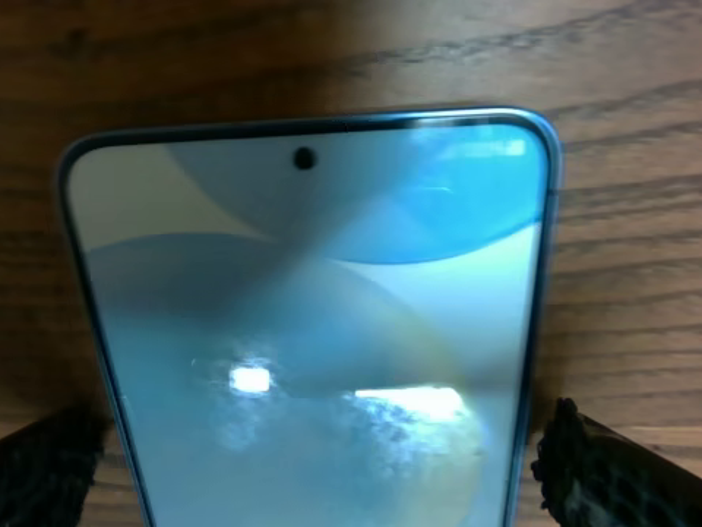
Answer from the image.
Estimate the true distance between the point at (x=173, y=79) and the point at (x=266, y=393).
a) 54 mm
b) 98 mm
a
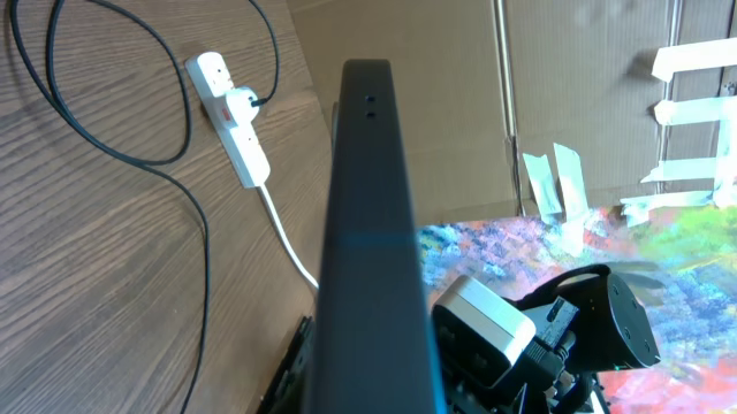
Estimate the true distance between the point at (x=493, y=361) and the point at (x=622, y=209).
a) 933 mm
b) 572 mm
a
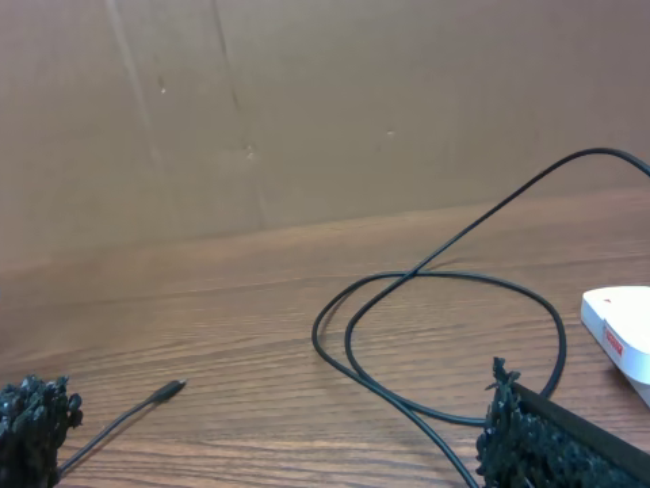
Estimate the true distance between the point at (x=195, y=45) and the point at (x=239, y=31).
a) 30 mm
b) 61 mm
b
